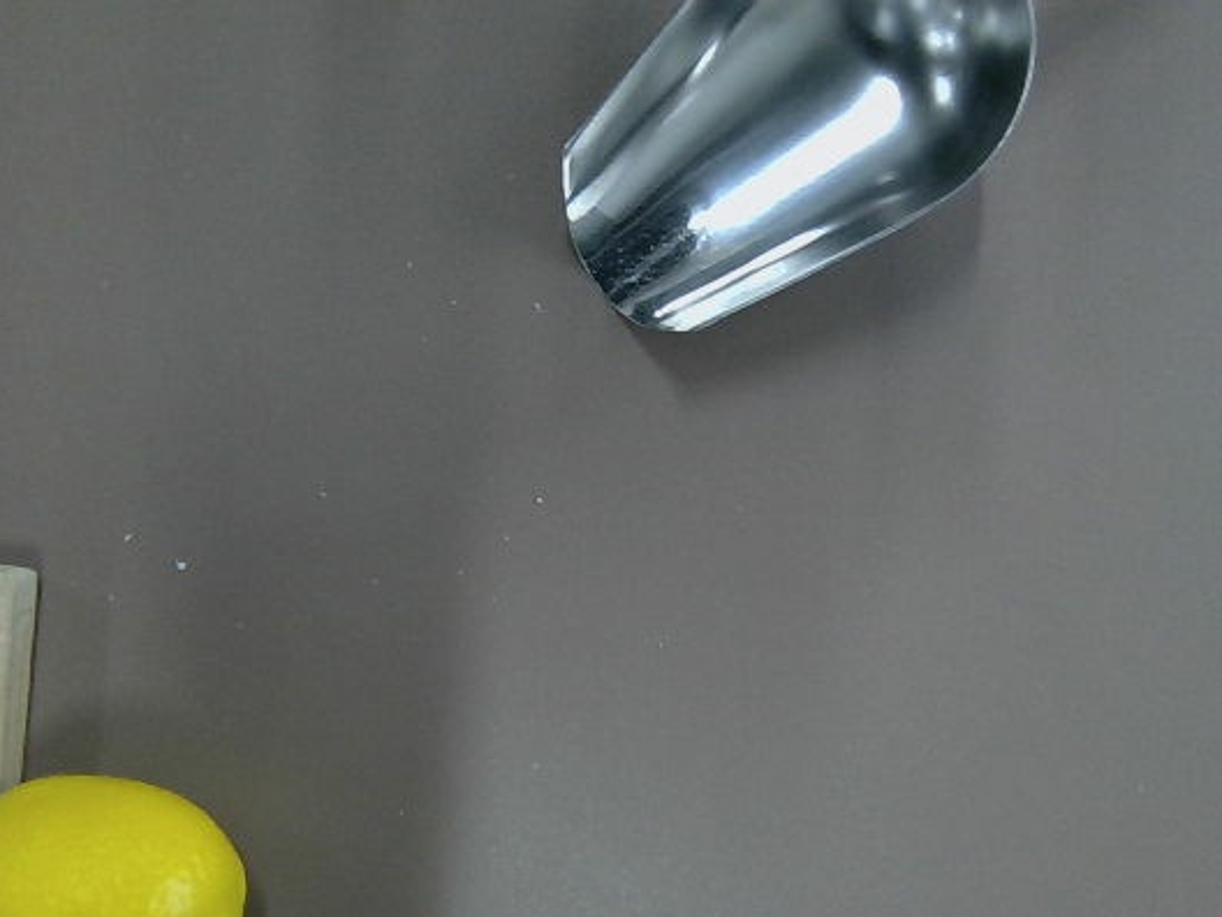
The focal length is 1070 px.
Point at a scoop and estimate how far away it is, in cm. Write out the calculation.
Pixel: (790, 151)
Opposite edges: (561, 166), (982, 166)
Apparent span = 982 - 561 = 421 px
Physical span ≈ 12.7 cm
Depth = focal length × physical span / apparent span = 1070 × 12.7 / 421 = 32.3 cm
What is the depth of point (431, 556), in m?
0.352
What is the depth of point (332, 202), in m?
0.351
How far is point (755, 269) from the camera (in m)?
0.330
